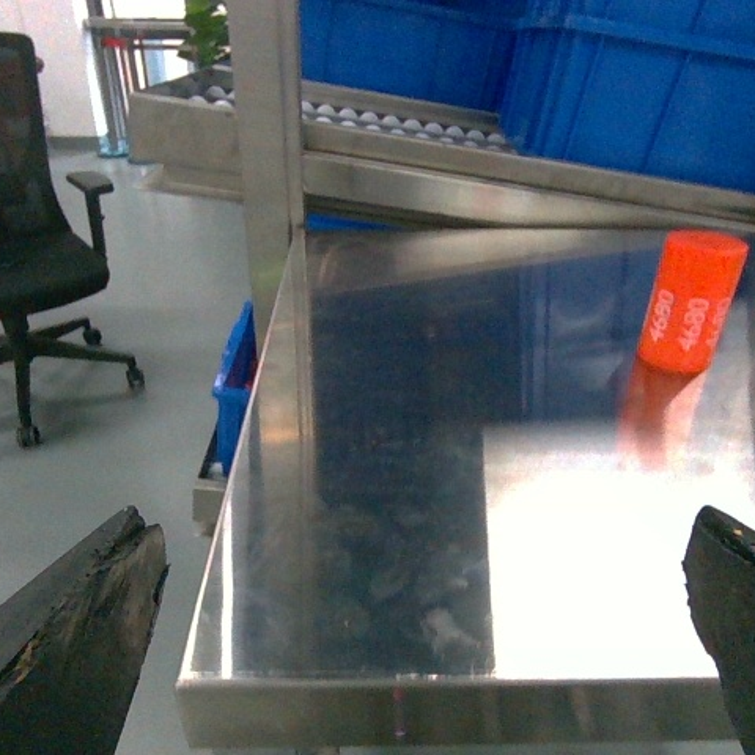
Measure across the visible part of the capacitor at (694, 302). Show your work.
Real span ~ 4.6 cm
Edges: (654, 291), (728, 312)
Apparent span = sqrt((728 - 654)**2 + (312 - 291)**2) = 77 px
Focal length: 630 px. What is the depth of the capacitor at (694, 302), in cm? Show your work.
Depth = focal length * real span / apparent span = 630 * 4.6 / 77 = 37.6 cm
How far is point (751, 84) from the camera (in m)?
0.711
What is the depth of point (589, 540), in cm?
28.2
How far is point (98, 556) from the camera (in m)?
0.083
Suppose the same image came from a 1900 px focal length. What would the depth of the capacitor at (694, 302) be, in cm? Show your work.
Depth = focal length * real span / apparent span = 1900 * 4.6 / 77 = 113.5 cm
